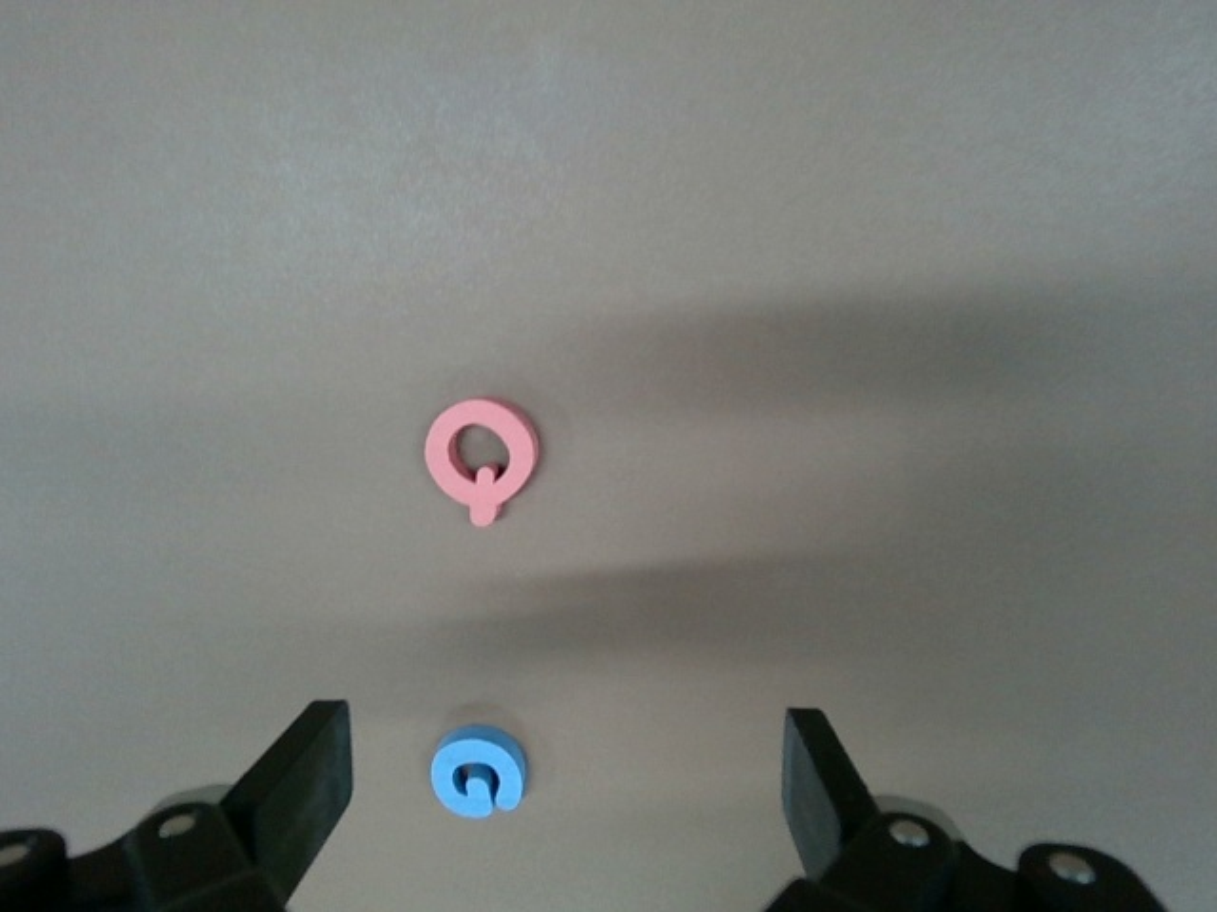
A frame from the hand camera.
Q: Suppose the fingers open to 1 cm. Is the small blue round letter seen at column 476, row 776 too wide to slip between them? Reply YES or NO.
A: YES
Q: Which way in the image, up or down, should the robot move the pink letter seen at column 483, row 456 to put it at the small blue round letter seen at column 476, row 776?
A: down
